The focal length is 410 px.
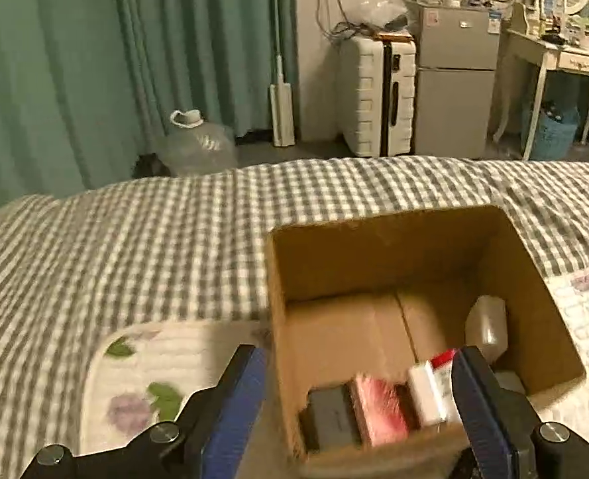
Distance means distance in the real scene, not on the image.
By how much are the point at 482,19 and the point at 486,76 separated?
29.3cm

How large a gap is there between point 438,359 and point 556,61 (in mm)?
1884

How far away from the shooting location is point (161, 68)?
6.630ft

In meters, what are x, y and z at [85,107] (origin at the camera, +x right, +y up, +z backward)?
(-0.900, 0.548, -1.498)

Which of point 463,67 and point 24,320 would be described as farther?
point 463,67

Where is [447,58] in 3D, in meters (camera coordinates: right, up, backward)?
(0.670, 0.834, -1.633)

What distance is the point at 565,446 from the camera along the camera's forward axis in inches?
2.37

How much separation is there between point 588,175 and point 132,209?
720 millimetres

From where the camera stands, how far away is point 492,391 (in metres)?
0.085

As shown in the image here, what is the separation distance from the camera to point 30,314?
383 mm

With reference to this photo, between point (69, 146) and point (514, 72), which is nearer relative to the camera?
point (69, 146)

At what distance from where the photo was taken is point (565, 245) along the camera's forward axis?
436mm

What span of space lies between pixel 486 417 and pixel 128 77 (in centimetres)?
231.2

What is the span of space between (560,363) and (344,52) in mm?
1848

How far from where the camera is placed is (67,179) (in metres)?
1.351

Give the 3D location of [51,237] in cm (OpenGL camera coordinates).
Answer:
(-35.1, 0.5, -51.0)

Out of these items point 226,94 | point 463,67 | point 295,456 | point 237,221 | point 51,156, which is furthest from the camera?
point 226,94

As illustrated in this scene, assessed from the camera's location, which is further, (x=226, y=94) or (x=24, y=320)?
(x=226, y=94)

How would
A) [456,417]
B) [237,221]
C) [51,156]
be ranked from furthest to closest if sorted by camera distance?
[51,156] > [237,221] > [456,417]

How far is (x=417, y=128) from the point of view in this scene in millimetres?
1835

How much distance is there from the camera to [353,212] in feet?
1.605

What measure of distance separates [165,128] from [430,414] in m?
2.240

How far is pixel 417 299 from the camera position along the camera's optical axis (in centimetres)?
40.2
